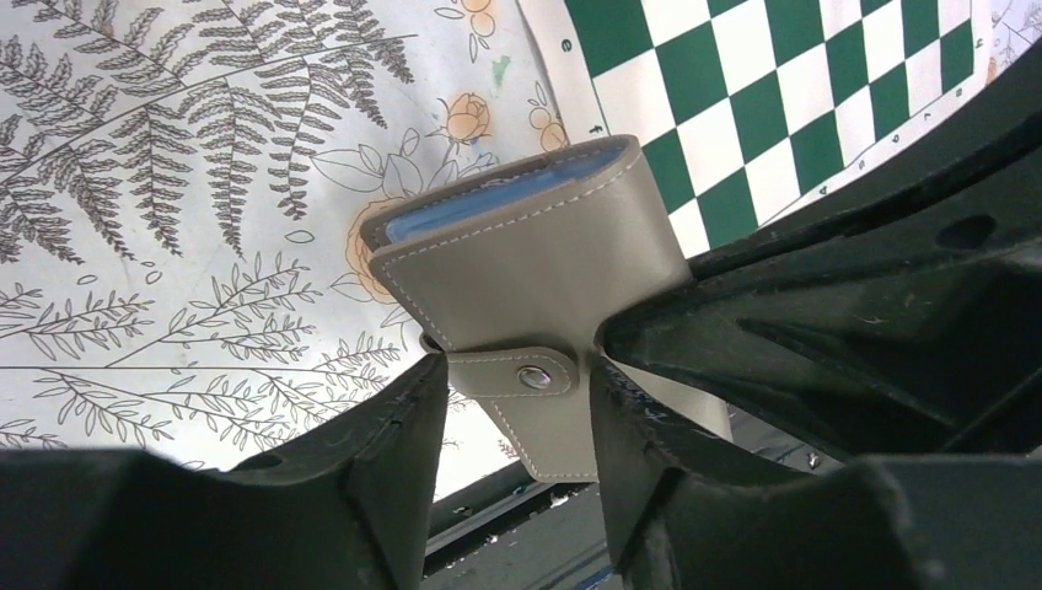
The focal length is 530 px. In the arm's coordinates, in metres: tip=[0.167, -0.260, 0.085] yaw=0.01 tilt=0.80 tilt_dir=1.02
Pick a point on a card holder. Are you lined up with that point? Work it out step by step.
Card holder: at (526, 251)
Where the gripper would land if lowered straight down: (515, 367)
Error right in the image ≈ -0.006 m (measured in the arm's xy plane; from this camera angle, the point appears right of the landing spot)
Error up in the image ≈ 0.035 m
Image right, in the arm's axes = (cos(yaw), sin(yaw)) = (cos(0.01), sin(0.01)) = (1.000, 0.010)
Image up, in the arm's axes = (-sin(yaw), cos(yaw)) = (-0.010, 1.000)
Move = error right × image right + error up × image up = -0.006 × (1.000, 0.010) + 0.035 × (-0.010, 1.000) = (-0.006, 0.035) m
Target = tip + move = (0.167, -0.260) + (-0.006, 0.035) = (0.161, -0.225) m
Distance to move = √((-0.006)² + 0.035²) = 0.036 m
Lined up (within 0.02 m)? 0.036 ≥ 0.02, so no
